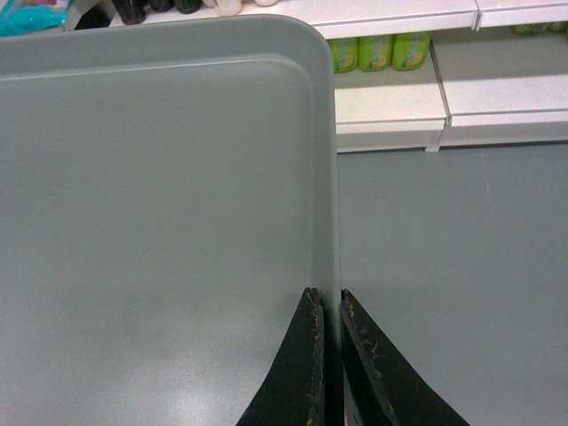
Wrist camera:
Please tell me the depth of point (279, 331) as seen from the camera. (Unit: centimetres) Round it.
10 centimetres
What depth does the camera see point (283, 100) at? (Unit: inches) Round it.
6 inches
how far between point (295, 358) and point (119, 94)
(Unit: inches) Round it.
6 inches
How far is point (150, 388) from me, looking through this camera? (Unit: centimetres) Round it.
10 centimetres
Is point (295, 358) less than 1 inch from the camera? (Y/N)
N
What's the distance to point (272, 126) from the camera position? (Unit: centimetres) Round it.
14 centimetres
